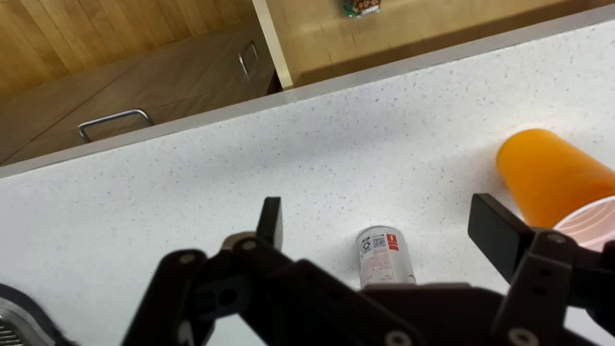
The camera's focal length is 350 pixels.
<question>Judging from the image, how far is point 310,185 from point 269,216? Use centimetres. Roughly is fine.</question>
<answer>23</answer>
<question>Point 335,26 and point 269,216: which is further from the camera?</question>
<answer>point 335,26</answer>
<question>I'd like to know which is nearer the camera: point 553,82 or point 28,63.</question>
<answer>point 553,82</answer>
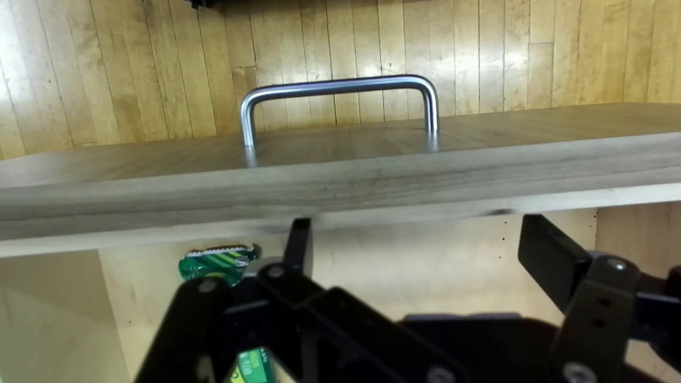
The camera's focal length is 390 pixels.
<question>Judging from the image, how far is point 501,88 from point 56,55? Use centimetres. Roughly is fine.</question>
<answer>103</answer>
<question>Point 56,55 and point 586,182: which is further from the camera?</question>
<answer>point 56,55</answer>
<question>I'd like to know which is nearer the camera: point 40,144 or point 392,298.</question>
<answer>point 392,298</answer>
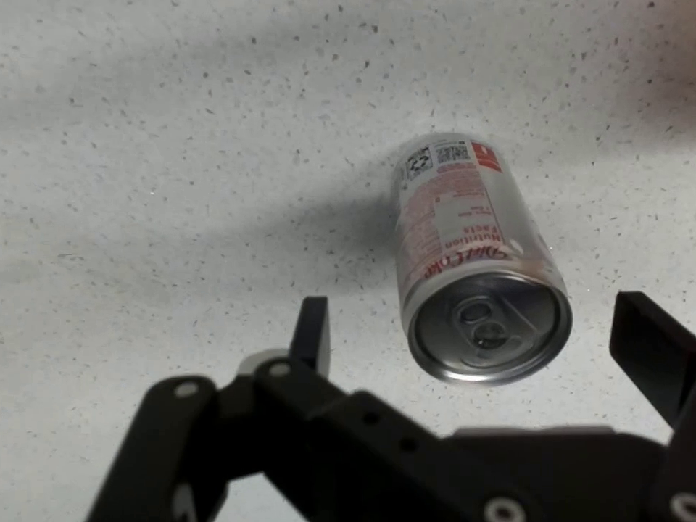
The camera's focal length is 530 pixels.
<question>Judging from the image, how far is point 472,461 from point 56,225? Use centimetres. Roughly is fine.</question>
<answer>26</answer>
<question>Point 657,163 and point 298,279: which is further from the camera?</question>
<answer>point 298,279</answer>
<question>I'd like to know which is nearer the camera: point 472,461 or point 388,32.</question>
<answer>point 472,461</answer>
